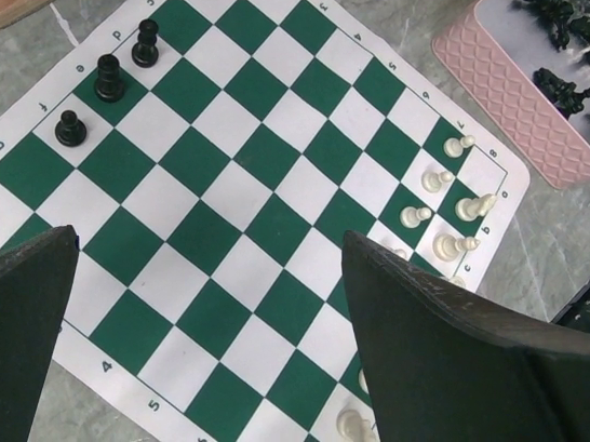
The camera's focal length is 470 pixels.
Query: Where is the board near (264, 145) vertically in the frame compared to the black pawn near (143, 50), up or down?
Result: Down
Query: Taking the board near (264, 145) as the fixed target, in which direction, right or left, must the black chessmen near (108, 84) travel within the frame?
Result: Right
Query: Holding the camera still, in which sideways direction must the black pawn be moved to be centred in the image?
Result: Right
